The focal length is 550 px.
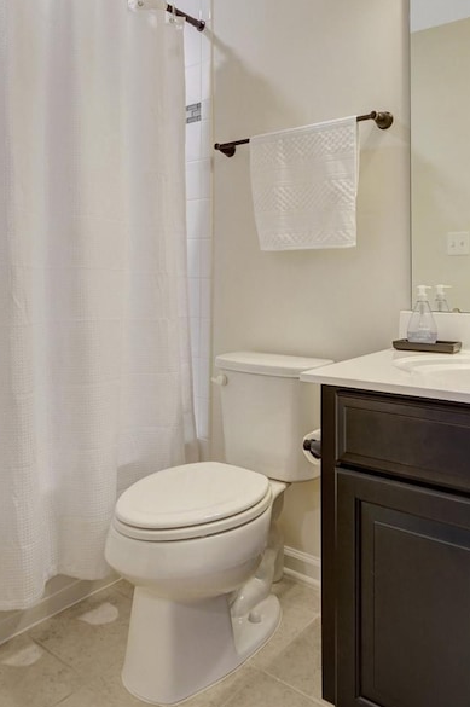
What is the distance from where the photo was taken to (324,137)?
1.62 m

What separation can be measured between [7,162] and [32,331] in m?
0.45

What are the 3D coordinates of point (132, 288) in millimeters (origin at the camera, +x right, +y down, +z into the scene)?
(-341, -222, 1795)

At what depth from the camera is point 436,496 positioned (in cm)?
109

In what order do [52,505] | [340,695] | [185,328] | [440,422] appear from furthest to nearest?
1. [185,328]
2. [52,505]
3. [340,695]
4. [440,422]

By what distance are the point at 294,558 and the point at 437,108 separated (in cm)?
151

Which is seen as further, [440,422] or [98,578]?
[98,578]

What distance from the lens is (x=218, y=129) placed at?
198cm

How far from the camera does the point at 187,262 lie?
6.68 ft

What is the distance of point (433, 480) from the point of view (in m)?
1.09

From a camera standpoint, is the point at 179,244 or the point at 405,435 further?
the point at 179,244

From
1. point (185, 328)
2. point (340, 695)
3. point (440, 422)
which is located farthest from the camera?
point (185, 328)

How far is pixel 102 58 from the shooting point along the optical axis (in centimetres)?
161

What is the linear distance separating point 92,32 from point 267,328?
110cm

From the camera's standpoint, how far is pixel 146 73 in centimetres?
174

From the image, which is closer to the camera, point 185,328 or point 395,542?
point 395,542

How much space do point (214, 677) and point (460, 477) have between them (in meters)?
0.88

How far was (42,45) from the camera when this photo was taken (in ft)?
4.84

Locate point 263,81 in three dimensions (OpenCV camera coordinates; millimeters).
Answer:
(102, -959, 1828)

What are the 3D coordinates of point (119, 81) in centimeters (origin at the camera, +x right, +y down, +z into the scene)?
(-37, -87, 165)

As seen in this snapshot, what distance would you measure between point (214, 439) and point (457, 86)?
1439 millimetres

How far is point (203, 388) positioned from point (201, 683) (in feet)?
3.14

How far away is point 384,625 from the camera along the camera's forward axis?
1197 mm
